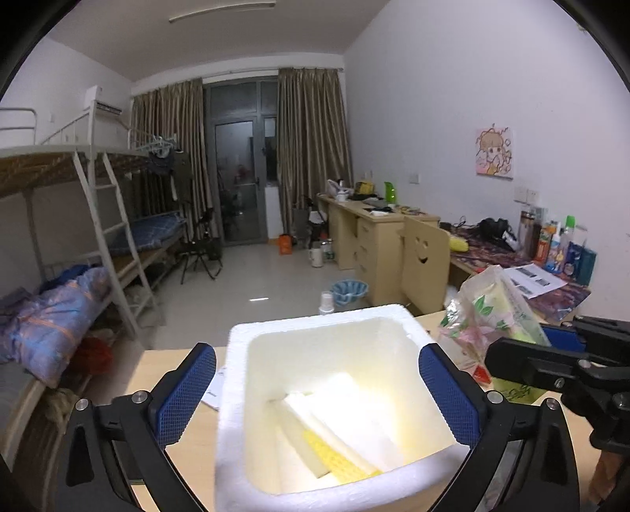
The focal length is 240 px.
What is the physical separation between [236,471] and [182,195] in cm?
341.7

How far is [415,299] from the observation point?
3.683 feet

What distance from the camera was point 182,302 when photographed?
206.9 centimetres

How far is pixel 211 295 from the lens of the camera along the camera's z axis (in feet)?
7.239

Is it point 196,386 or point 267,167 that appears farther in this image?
point 267,167

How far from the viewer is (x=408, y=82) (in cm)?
155.9

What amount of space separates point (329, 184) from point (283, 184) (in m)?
0.845

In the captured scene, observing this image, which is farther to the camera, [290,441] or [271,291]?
[271,291]

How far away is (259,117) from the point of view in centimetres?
300.8

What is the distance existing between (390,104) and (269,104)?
1.943 metres

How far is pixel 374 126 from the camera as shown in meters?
2.400

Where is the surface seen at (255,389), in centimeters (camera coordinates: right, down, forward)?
(-5.1, 9.7, 18.3)

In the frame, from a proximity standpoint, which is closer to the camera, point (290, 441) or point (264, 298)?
point (290, 441)

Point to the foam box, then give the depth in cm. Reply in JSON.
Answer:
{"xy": [236, 453], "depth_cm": 10.5}

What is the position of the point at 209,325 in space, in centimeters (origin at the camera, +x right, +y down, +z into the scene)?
(-84.6, 40.8, 175.3)

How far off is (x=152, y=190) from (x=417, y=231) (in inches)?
142.49

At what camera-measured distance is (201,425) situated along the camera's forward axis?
0.263 meters

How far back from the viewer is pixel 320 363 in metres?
0.238
